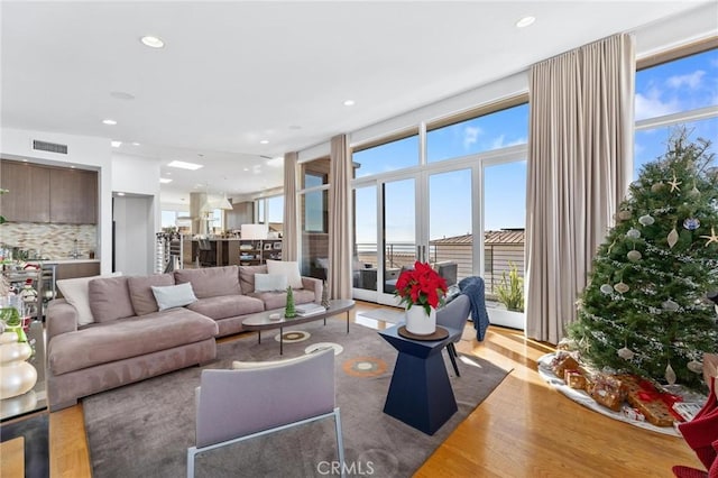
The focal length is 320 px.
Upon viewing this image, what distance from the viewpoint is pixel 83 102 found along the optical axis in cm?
404

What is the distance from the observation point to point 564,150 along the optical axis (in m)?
3.36

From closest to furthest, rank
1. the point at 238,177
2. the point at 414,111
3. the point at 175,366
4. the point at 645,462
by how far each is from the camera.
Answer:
the point at 645,462 < the point at 175,366 < the point at 414,111 < the point at 238,177

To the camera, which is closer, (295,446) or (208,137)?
(295,446)

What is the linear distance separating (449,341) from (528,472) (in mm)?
745

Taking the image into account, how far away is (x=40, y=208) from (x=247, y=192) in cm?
695

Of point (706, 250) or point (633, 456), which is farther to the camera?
point (706, 250)

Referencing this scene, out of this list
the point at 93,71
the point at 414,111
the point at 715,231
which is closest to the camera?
the point at 715,231

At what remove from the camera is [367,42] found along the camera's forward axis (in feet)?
9.75

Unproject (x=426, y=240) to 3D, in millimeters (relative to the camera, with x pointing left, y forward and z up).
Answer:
(-1032, 4906, -26)

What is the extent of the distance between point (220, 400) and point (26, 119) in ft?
18.7

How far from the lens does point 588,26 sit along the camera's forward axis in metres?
2.89

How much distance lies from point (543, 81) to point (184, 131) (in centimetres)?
517

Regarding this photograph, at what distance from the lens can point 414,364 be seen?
2043 millimetres

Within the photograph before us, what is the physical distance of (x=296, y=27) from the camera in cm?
275

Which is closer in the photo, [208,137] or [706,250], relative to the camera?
[706,250]

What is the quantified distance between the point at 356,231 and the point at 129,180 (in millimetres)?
5075

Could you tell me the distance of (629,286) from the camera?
95.0 inches

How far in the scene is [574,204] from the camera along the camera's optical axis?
330 cm

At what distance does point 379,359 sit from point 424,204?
260 cm

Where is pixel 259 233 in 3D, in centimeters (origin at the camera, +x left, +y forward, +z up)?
(241, 783, 12)

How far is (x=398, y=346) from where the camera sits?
2061 millimetres

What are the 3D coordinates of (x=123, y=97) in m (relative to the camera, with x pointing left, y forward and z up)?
(2.87, 3.95, 1.74)
